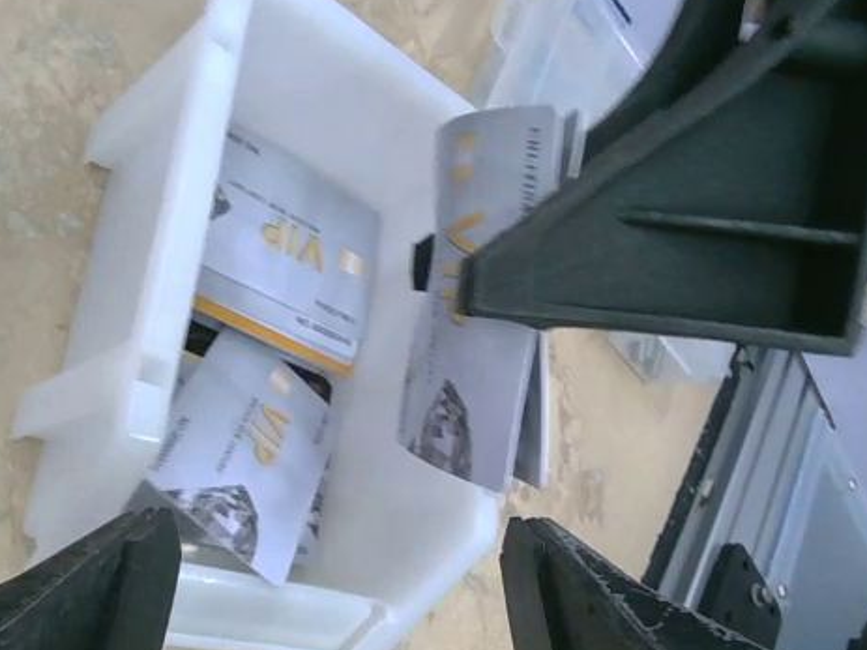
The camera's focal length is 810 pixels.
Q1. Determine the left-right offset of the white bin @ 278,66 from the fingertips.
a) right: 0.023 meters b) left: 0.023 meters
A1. b)

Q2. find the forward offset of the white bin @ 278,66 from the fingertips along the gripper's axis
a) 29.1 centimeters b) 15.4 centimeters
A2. b)

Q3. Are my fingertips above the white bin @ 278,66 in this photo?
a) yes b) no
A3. b)

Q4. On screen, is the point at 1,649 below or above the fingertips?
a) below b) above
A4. a)

